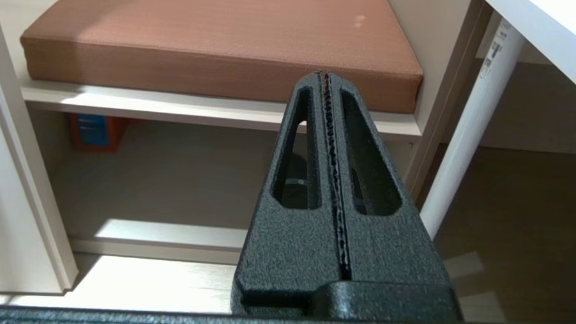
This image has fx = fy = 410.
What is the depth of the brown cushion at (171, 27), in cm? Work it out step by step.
True span ≈ 65.8 cm
Opposite edges: (41, 15), (412, 49)
Apparent span = √((412 - 41)² + (49 - 15)²) = 373 px
Depth = focal length · true span / apparent span = 410 · 65.8 / 373 = 72.3 cm
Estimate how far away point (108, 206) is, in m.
0.933
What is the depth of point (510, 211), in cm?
112.1
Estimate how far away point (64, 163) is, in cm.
100.6
